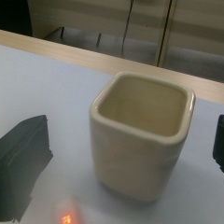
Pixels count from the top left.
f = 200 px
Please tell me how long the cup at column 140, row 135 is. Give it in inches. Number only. 4.9
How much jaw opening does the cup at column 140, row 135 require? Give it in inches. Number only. 2.9
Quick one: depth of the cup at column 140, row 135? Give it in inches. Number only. 5.8
